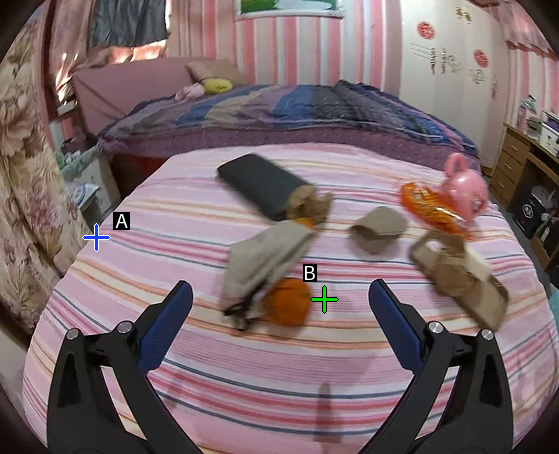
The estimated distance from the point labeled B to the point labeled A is 31.4 cm.
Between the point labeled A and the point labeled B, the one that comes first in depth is the point labeled B.
